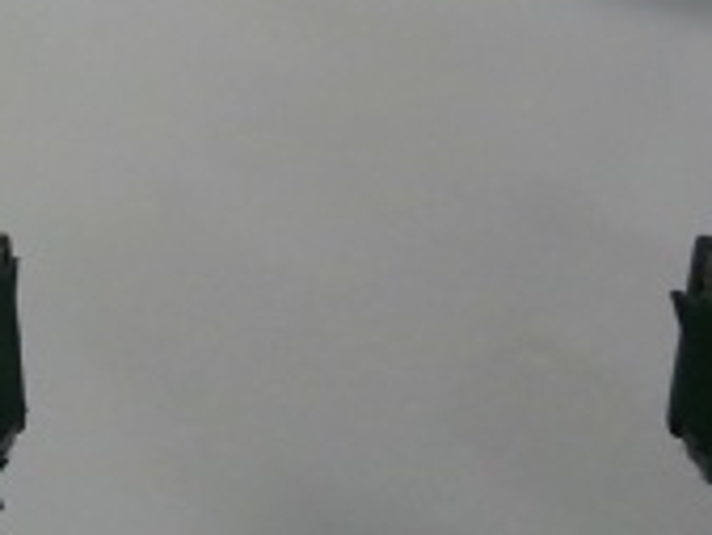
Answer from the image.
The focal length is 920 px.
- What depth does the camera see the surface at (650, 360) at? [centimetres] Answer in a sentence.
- From the viewpoint of this photo, the surface at (650, 360) is 18.6 centimetres away.
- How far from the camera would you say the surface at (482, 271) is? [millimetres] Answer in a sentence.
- Seen from the camera, the surface at (482, 271) lies at a depth of 196 millimetres.
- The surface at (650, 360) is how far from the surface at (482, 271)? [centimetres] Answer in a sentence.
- distance from the surface at (482, 271) to the surface at (650, 360) is roughly 3.7 centimetres
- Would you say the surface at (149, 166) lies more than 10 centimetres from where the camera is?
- yes
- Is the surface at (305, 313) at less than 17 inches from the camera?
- yes
